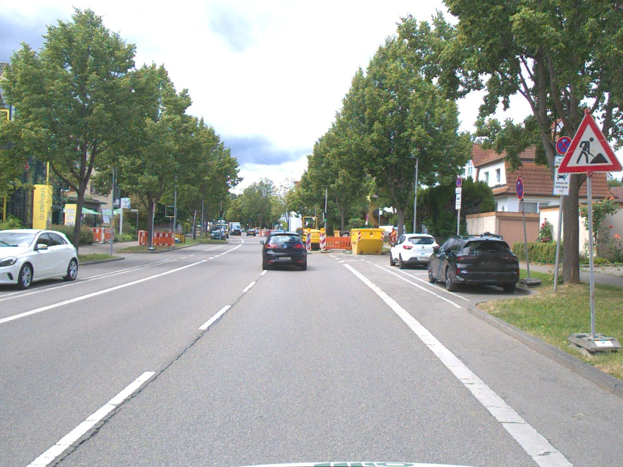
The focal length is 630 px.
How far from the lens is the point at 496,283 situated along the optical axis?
16.3 metres

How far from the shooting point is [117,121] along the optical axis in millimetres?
28097

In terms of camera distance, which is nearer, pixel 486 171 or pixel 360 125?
pixel 360 125

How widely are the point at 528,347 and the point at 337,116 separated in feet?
120

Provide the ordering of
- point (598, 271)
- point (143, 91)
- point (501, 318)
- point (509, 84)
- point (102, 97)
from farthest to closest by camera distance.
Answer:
point (143, 91) → point (102, 97) → point (598, 271) → point (509, 84) → point (501, 318)

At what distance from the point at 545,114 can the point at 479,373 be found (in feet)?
43.3

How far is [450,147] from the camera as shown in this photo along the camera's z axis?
42.3 m

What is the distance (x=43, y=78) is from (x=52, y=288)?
11878 millimetres

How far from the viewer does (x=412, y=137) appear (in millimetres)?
40078

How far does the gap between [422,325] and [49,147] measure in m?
19.6

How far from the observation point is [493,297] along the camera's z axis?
15.0 m

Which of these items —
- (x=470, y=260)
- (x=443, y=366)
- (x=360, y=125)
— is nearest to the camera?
(x=443, y=366)

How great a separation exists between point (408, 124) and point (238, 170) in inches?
1142

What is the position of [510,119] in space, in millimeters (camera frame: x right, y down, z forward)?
(6391, -3487, 19960)

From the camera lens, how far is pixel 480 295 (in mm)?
15310

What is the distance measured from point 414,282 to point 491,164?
35.3m

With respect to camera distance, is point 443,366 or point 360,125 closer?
point 443,366

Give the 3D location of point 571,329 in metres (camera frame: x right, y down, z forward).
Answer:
(3.87, 1.37, 9.27)

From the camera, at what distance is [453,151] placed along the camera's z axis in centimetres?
3996

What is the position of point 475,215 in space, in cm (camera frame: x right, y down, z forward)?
(1076, -114, 4098)

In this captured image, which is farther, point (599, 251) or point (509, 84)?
point (599, 251)

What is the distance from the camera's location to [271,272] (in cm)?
2326

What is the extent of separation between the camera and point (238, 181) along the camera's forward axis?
64.1 meters
